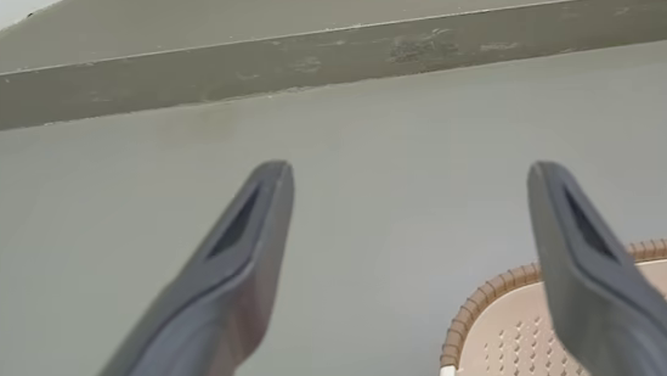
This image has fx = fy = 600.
Could you estimate how far the raised grey step at <366, 22> is from the camera? -> Looks like 64.4 cm.
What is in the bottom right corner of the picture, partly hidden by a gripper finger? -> A pale pink, perforated object with a brown ribbed rim
depth from camera for the point at <506, 351> -> About 40.5 cm from the camera.
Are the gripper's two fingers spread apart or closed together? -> They are spread apart.
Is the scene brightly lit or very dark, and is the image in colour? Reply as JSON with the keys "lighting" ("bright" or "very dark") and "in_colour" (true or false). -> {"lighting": "bright", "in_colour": true}
distance from camera to the surface at <203, 7>? -> I'd say 70.6 cm.
Not the pixel distance, the real one: how far is the point at <506, 351> from the raised grey step at <366, 22>? -> Just about 38.8 cm.
